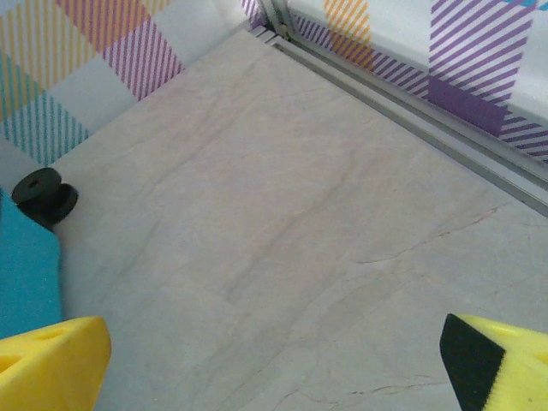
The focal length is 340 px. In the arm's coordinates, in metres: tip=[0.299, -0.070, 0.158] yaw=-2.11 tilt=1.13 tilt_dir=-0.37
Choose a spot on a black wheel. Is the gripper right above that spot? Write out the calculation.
Black wheel: pixel (43, 196)
Spot straight below the gripper: (357, 399)
Offset right in the picture ≈ -0.319 m
Offset up in the picture ≈ 0.214 m
Picture right, in the arm's axes = (cos(yaw), sin(yaw)) = (cos(-2.11), sin(-2.11)) = (-0.513, -0.858)
Picture up, in the arm's axes = (-sin(yaw), cos(yaw)) = (0.858, -0.513)
Move = offset right · picture right + offset up · picture up = -0.319 · (-0.513, -0.858) + 0.214 · (0.858, -0.513) = (0.347, 0.164) m
New position = tip + move = (0.299, -0.070) + (0.347, 0.164) = (0.646, 0.094) m
Length of the move = √(0.347² + 0.164²) = 0.384 m
Lined up (within 0.02 m)? 0.384 ≥ 0.02, so no
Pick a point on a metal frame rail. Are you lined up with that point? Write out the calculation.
Metal frame rail: pixel (412, 94)
Spot straight below the gripper: (357, 399)
Offset right in the picture ≈ 0.103 m
Offset up in the picture ≈ 0.293 m
Picture right, in the arm's axes = (cos(yaw), sin(yaw)) = (cos(-2.11), sin(-2.11)) = (-0.513, -0.858)
Picture up, in the arm's axes = (-sin(yaw), cos(yaw)) = (0.858, -0.513)
Move = offset right · picture right + offset up · picture up = 0.103 · (-0.513, -0.858) + 0.293 · (0.858, -0.513) = (0.199, -0.239) m
New position = tip + move = (0.299, -0.070) + (0.199, -0.239) = (0.498, -0.309) m
Length of the move = √(0.199² + (-0.239)²) = 0.311 m
Lined up (within 0.02 m)? 0.311 ≥ 0.02, so no
